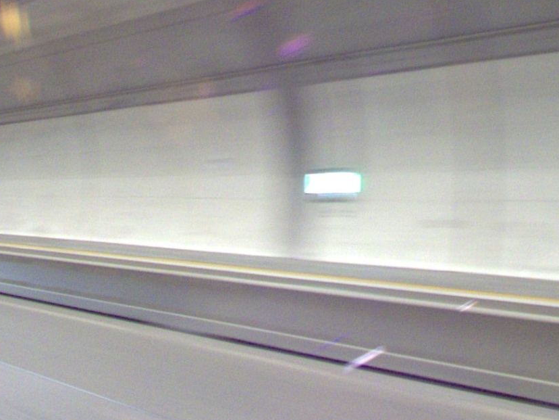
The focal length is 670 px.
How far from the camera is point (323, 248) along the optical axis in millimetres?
11434

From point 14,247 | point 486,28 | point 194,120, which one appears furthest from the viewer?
point 14,247

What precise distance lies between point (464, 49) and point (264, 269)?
15.0 feet

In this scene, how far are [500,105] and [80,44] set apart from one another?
30.1ft

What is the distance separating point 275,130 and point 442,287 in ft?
15.2

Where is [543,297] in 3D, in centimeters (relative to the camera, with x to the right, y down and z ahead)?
(314, 101, 807)

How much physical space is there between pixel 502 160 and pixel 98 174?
9.83 metres

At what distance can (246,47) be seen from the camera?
1183 cm

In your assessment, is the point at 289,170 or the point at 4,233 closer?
the point at 289,170

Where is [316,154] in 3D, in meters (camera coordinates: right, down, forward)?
(0.65, -0.93, 11.62)

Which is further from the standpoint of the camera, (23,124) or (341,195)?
(23,124)

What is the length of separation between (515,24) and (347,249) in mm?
4280

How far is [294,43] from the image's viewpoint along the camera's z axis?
11.2 metres

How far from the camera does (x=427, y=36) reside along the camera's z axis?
9714 millimetres

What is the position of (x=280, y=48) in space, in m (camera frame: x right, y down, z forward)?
(0.02, -2.69, 11.39)

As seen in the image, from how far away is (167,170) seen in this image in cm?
1428

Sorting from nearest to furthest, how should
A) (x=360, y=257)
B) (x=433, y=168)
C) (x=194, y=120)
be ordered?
1. (x=433, y=168)
2. (x=360, y=257)
3. (x=194, y=120)

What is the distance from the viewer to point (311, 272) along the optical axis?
10864mm

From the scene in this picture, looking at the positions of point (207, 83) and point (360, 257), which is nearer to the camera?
point (360, 257)

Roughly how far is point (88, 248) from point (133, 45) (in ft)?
15.9

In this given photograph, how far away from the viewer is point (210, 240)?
43.5 feet

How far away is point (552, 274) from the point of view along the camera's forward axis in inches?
350

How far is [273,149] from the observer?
1227cm
